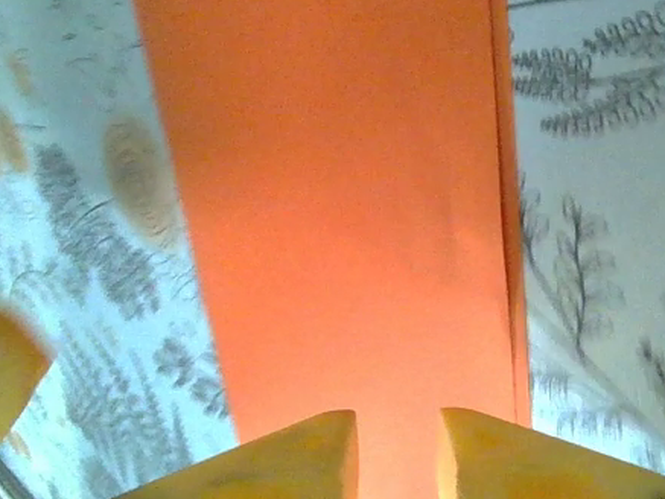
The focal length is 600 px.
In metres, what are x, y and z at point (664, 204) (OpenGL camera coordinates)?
(0.044, 0.006, -0.074)

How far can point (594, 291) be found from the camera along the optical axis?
8.6cm

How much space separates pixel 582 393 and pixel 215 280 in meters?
0.106

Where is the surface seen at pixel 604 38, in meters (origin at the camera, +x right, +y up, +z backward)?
(0.035, 0.027, -0.071)

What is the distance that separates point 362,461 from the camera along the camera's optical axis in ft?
0.490

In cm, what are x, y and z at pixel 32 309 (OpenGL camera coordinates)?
(-15.4, -3.0, -32.5)

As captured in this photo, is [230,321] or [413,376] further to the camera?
[230,321]

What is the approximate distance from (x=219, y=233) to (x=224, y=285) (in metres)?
0.016

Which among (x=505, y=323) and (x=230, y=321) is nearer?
(x=505, y=323)

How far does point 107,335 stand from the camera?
0.831ft

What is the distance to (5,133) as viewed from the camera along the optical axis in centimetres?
25.3

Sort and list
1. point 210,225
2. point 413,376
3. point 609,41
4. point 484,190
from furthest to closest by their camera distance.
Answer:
point 210,225 > point 413,376 > point 484,190 > point 609,41

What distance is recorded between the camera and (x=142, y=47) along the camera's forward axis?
0.152 meters

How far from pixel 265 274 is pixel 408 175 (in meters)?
0.058

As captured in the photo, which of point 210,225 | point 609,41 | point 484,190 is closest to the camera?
point 609,41

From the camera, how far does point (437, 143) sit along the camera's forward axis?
97 mm

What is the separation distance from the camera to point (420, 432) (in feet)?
0.422

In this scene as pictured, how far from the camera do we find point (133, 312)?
8.79 inches

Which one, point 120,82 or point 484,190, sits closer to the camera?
point 484,190

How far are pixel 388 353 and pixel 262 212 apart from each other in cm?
4.4

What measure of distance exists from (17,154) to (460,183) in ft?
0.712

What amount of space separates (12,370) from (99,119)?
3.66 inches

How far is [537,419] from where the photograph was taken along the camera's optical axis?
10.4cm
